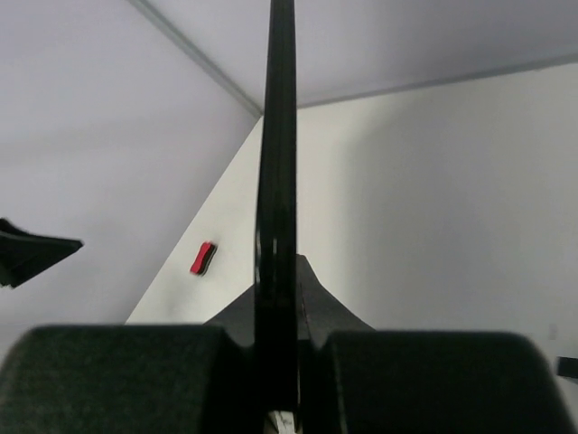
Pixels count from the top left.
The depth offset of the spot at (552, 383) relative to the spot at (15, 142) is -719 mm.
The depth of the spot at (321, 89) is 748 mm.
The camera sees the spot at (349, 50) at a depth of 595 mm.
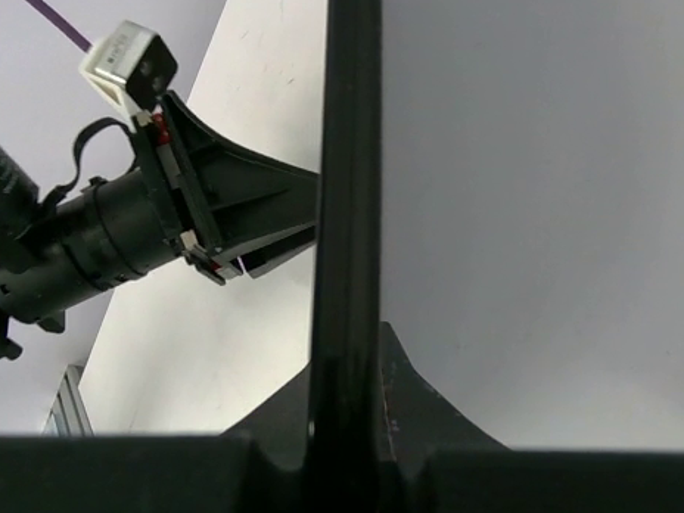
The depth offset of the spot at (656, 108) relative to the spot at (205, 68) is -489 mm.
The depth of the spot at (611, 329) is 234 mm.
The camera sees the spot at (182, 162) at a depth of 314 mm.
